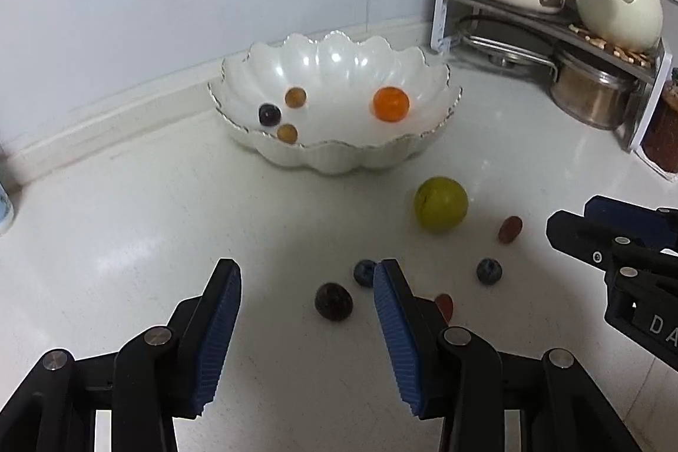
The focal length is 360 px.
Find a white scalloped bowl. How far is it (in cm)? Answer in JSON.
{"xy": [339, 72], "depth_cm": 50.6}
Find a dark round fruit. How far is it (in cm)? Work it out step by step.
Position in the image: (332, 300)
Edge pixels: (321, 314), (346, 289)
Size in the image = √((346 - 321)² + (314 - 289)²) = 35 px
Actual size ≈ 2.5 cm
Depth = focal length · actual size / size in the image = 360 · 2.5 / 35 = 25.7 cm
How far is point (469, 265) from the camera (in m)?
0.282
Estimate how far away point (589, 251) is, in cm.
11.7
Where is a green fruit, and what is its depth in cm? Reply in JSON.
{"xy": [440, 202], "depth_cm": 28.8}
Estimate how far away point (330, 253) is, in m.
0.300
